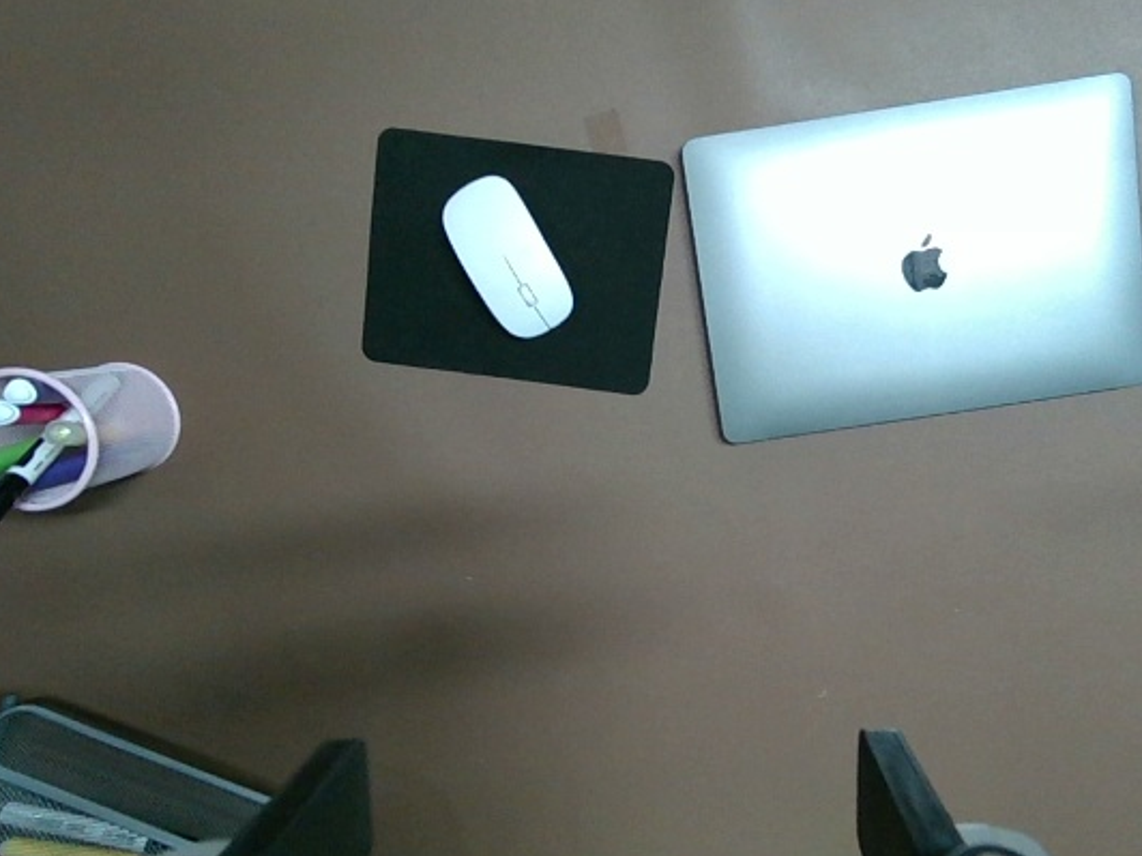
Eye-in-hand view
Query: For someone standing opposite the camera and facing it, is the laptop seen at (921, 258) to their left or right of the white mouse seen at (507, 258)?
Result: Left
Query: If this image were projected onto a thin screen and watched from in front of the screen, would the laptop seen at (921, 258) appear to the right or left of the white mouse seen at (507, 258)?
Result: Right
